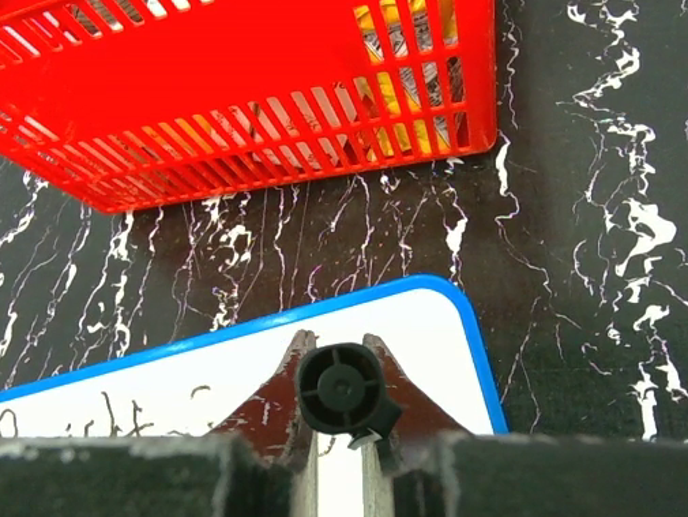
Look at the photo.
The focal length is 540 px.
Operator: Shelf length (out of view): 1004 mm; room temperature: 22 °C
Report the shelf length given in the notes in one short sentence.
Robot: The shelf length is given as 1004 mm.
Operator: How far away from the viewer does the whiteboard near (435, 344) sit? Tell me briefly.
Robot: It's about 21.1 cm away.
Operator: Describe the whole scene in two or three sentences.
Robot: A red slatted plastic basket with yellow and other items inside sits on a black surface with white marble-like veins. Below it lies a white board with a blue rim and some dark handwriting. A gripper reaches in from the bottom edge, holding a round black object between its jaws over the board.
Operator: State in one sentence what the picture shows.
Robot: The picture shows a gripper with a round black object between its jaws above a blue-rimmed white board, next to a red plastic basket on a black marbled surface.
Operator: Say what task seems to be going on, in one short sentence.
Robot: The gripper seems to be writing on the white board with the black object it holds.
